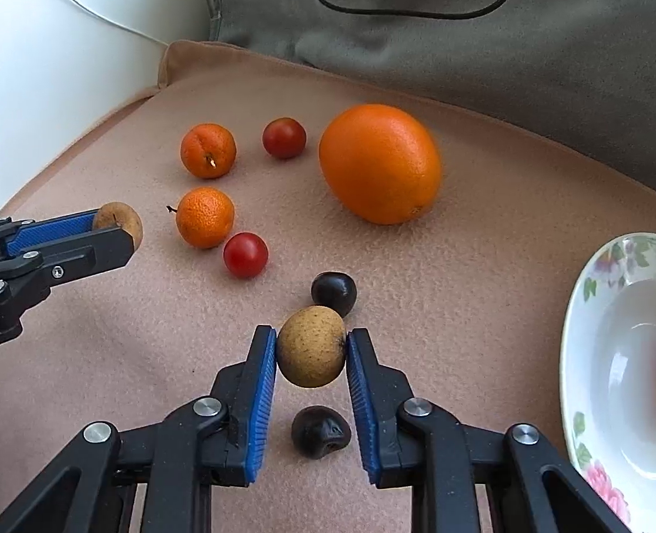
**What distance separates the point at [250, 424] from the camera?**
76 mm

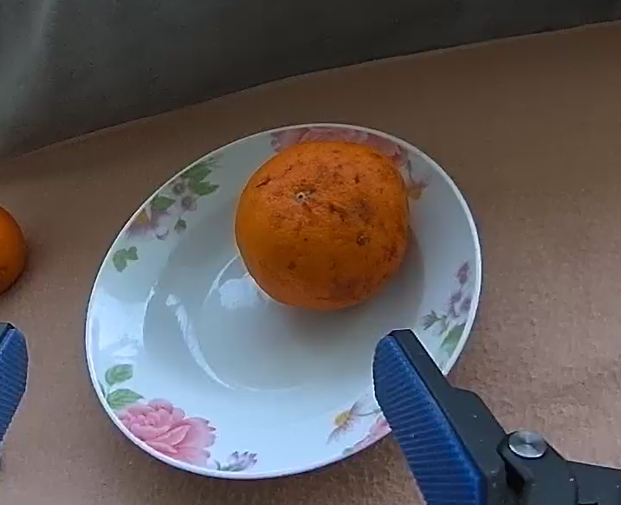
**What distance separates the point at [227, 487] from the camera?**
204 mm

